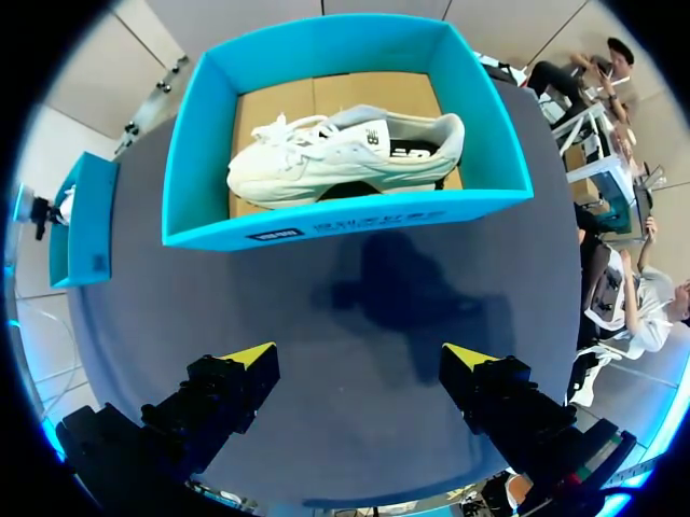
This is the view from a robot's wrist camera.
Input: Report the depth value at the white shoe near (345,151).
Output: 7.5 in
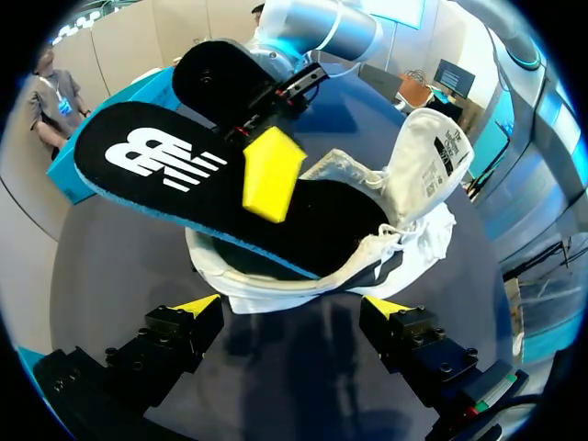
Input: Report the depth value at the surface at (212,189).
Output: 2.9 in
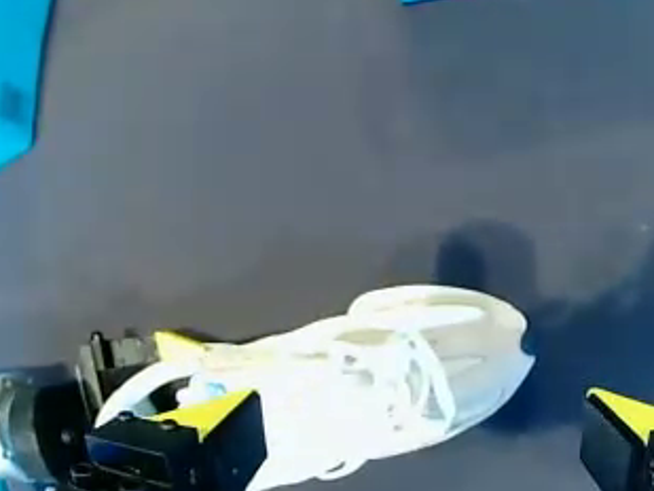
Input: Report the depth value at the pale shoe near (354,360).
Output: 9.1 in
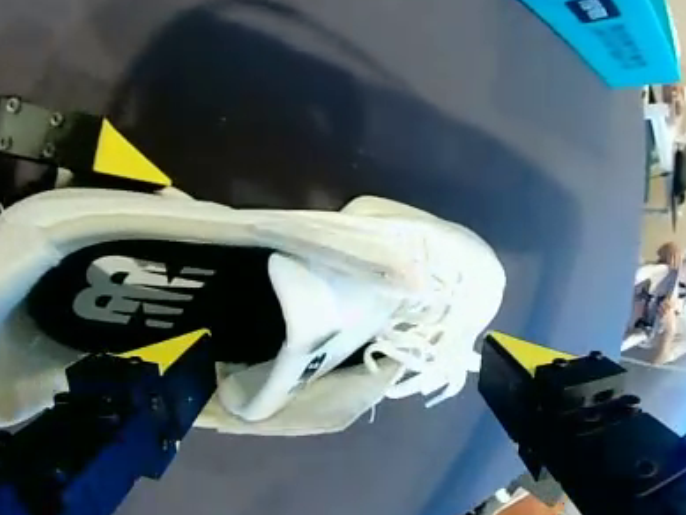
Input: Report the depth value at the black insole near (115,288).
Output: 5.1 in
